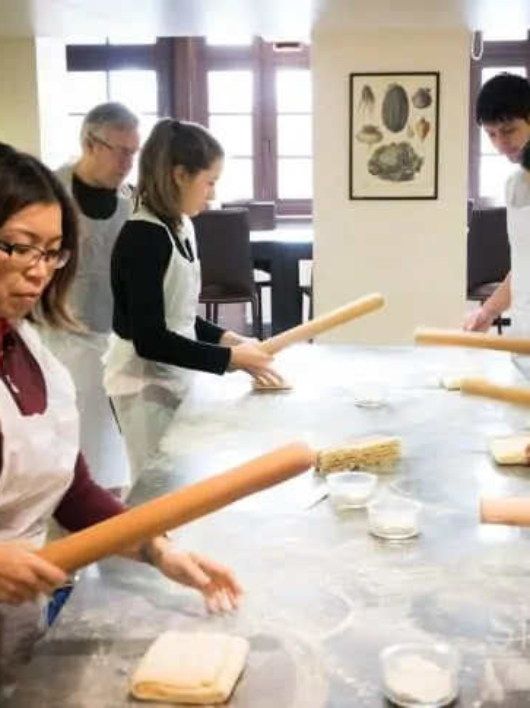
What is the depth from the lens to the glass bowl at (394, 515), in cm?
159.3
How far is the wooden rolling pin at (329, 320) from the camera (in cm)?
277.3
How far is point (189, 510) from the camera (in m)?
1.226
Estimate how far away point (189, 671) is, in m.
1.129
